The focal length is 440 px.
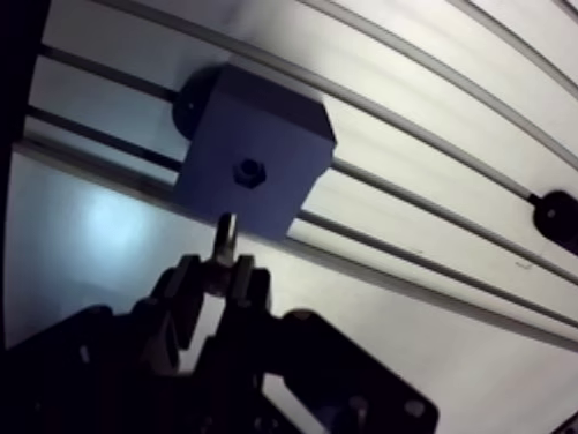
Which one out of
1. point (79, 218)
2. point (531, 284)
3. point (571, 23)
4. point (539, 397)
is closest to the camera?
point (571, 23)

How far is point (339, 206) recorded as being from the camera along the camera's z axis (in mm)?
345

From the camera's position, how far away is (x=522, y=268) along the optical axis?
1.274ft

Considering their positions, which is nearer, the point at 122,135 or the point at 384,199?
the point at 122,135

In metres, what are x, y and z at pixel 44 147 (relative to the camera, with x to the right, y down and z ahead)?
(-0.192, -0.056, 0.307)

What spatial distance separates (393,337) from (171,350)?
321mm

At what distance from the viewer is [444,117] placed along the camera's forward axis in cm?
30.7

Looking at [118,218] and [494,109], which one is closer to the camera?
[494,109]

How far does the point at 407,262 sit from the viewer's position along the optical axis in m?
0.379

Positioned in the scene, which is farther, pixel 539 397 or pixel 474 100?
pixel 539 397

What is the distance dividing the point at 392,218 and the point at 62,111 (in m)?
0.272

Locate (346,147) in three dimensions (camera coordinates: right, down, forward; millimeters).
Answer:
(42, -51, 319)

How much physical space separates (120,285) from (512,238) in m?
0.356

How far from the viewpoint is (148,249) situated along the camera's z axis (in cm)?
34.7

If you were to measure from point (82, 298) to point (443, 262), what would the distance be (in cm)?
33.1

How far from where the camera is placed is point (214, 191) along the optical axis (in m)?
0.255

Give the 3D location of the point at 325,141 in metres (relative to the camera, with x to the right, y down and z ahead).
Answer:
(0.020, -0.042, 0.242)

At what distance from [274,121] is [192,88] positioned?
0.272 ft

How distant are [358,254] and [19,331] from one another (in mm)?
359

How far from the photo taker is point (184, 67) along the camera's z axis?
0.283 meters

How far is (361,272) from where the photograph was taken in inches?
14.78

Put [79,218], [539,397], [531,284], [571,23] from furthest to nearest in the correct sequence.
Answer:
[539,397] > [531,284] > [79,218] > [571,23]

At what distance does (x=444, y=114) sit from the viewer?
0.306 metres
